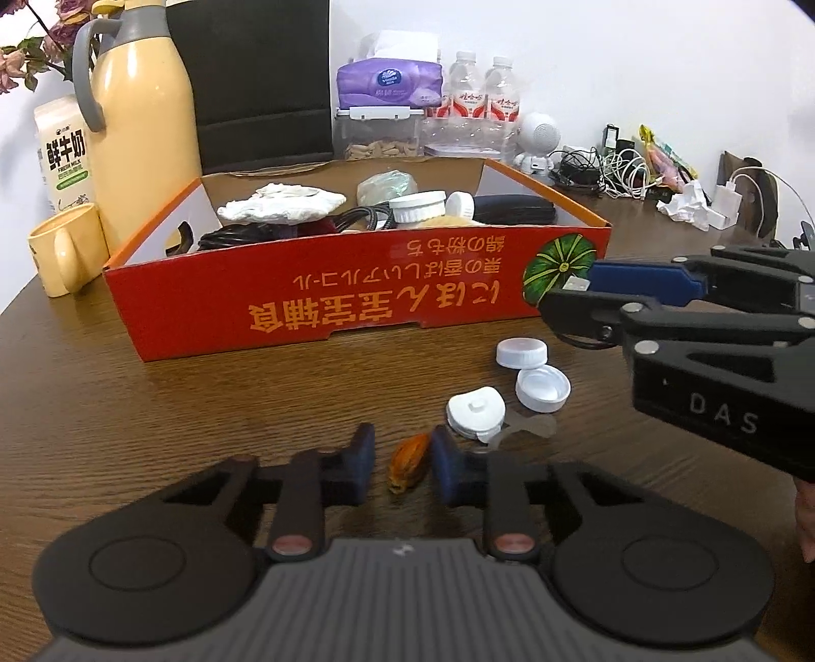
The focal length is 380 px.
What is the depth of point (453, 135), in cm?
55.7
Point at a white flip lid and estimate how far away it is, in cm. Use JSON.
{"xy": [476, 409], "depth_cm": 17.7}
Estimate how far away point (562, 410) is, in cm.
19.4
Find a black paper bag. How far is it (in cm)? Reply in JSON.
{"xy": [254, 76], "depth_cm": 38.6}
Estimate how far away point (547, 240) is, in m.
0.22
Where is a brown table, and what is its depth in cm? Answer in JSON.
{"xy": [204, 407], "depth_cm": 18.8}
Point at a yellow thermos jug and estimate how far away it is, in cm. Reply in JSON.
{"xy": [143, 128], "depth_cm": 27.6}
